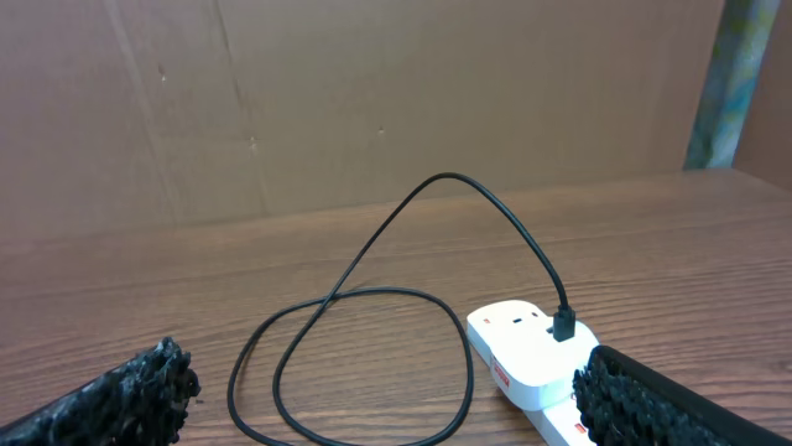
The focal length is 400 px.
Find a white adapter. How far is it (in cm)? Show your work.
Pixel: (532, 361)
Endpoints: (505, 395), (593, 336)
Span in pixels = sqrt((593 - 505)^2 + (395 - 336)^2) = 106 px
Actual span ≈ 7.4 cm
Distance from the camera = focal length * actual span / span in pixels = 400 * 7.4 / 106 = 27.9 cm
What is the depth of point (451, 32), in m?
0.555
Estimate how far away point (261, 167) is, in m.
0.619
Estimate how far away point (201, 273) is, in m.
0.514
